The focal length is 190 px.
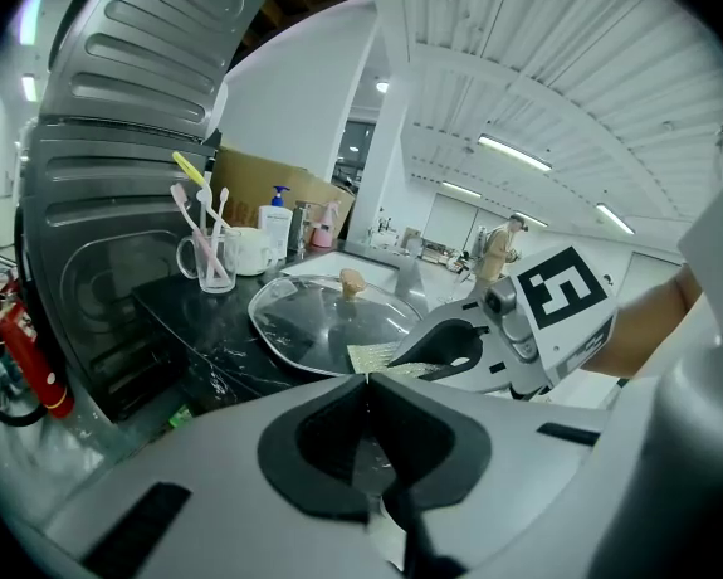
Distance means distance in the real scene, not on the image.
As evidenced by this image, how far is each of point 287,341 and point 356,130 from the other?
547.2cm

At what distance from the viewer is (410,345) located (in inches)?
7.39

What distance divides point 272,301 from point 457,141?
165.71 inches

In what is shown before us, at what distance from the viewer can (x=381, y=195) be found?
1.90m

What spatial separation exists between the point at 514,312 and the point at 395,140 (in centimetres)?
220.4

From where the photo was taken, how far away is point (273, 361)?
19.9cm

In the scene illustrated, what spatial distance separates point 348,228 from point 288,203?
1.50m

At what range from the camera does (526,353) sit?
11.4 cm

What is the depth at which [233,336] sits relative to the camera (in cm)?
21.2

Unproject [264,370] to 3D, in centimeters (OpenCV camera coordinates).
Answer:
(-10.4, 8.8, 18.4)

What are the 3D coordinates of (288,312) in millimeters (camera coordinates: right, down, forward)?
(-116, 38, 292)

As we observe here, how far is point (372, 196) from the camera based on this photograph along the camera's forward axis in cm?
188.7

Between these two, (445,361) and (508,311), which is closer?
(508,311)

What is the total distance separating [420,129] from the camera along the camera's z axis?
2.79 metres

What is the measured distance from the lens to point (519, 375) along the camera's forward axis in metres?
0.11

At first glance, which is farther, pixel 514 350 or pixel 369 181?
pixel 369 181

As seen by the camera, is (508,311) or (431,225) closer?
(508,311)

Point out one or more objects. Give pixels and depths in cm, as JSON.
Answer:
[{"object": "lid", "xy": [323, 322], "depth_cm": 29.2}]
